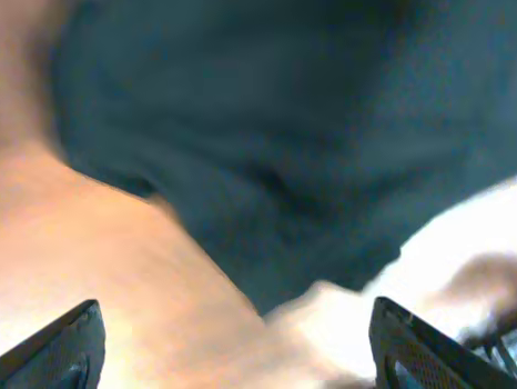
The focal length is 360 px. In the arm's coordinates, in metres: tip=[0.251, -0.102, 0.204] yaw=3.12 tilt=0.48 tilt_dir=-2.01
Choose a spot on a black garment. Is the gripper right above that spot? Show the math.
Black garment: at (313, 111)
Going straight down, the gripper lands at: (185, 225)
Gap right in the image ≈ 0.113 m
Gap up in the image ≈ 0.100 m
Image right, in the arm's axes = (cos(yaw), sin(yaw)) = (cos(3.12), sin(3.12)) = (-1.000, 0.022)
Image up, in the arm's axes = (-sin(yaw), cos(yaw)) = (-0.022, -1.000)
Move = gap right × image right + gap up × image up = 0.113 × (-1.000, 0.022) + 0.100 × (-0.022, -1.000) = (-0.115, -0.098) m
Target = tip + move = (0.251, -0.102) + (-0.115, -0.098) = (0.136, -0.200) m
Distance to move = √((-0.115)² + (-0.098)²) = 0.151 m
Lined up (within 0.02 m)? 0.151 ≥ 0.02, so no
